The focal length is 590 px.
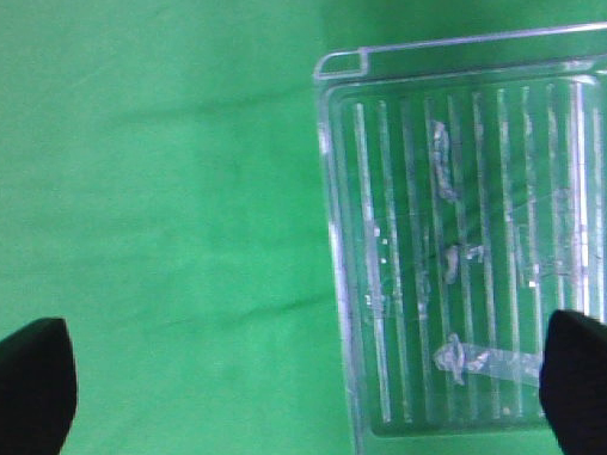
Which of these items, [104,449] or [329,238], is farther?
[104,449]

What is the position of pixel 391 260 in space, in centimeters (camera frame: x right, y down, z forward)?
(4.3, 1.6, 28.9)

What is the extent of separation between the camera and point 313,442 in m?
0.32

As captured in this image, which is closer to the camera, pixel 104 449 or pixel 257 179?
pixel 257 179

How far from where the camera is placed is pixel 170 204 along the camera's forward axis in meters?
0.29

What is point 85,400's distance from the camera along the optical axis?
31.8 centimetres

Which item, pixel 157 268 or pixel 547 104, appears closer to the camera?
pixel 547 104

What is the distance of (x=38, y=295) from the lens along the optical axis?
30.6 cm

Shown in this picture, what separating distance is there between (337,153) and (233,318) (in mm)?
99

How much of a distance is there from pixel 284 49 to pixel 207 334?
0.485ft

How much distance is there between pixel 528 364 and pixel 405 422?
0.07m

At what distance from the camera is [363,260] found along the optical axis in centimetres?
29.0

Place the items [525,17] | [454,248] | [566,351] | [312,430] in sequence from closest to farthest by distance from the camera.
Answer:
1. [566,351]
2. [525,17]
3. [454,248]
4. [312,430]

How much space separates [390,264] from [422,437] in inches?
3.72

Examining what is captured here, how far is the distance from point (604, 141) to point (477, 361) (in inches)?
4.75

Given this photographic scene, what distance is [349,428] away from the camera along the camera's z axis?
0.31 metres

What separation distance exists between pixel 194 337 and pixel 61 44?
157 mm

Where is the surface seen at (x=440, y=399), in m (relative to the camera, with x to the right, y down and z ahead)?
(0.069, 0.087, 0.303)

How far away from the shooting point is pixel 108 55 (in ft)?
0.91

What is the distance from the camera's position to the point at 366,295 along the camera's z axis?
0.29 metres

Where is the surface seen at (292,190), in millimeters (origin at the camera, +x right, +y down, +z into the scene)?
(-6, -18, 286)

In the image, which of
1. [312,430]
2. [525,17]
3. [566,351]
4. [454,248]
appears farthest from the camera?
[312,430]

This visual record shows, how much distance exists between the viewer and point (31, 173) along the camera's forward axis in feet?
0.96
